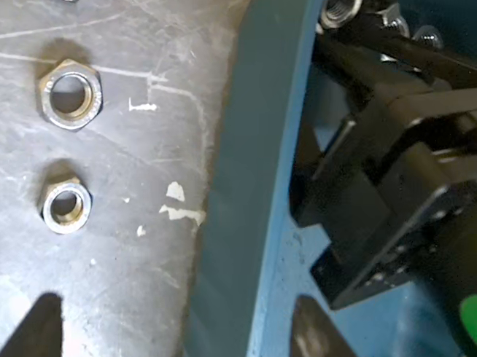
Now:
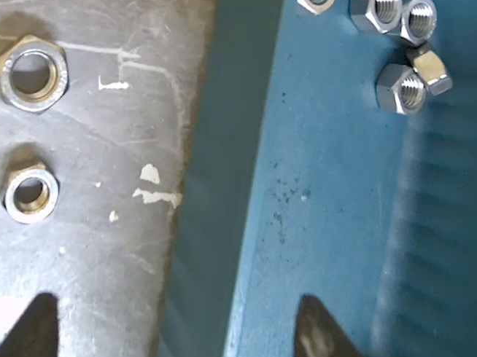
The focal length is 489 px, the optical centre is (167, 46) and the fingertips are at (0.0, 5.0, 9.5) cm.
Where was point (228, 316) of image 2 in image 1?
[250, 326]
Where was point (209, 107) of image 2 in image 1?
[231, 129]
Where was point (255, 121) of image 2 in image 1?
[274, 141]
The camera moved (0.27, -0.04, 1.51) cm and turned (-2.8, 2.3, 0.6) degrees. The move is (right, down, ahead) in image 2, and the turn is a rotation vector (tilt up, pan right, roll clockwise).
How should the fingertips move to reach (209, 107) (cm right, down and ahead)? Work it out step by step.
Match in image 1: (231, 129)
Lens distortion: small
Without the rotation = (231, 129) rotated by (2.8, -2.3, -0.6) degrees = (211, 104)
Shift in y = 104 - 107 = -3 px, too small to triangulate
Depth by eye: about 19.8 cm
Right of the camera: about 1.7 cm
Down from the camera: about 2.3 cm
Offset = (right, down, depth) - fingertips = (1.7, 2.3, 19.8) - (0.0, 5.0, 9.5) = (1.7, -2.7, 10.3) cm
Between the fingers? no
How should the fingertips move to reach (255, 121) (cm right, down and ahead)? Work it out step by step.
Match in image 1: (274, 141)
Lens distortion: small
Without the rotation = (274, 141) rotated by (2.8, -2.3, -0.6) degrees = (254, 115)
Shift in y = 115 - 121 = -6 px, too small to triangulate
Depth by eye: about 15.6 cm
Right of the camera: about 2.8 cm
Down from the camera: about 2.2 cm
Offset = (right, down, depth) - fingertips = (2.8, 2.2, 15.6) - (0.0, 5.0, 9.5) = (2.8, -2.8, 6.1) cm
Between the fingers? no
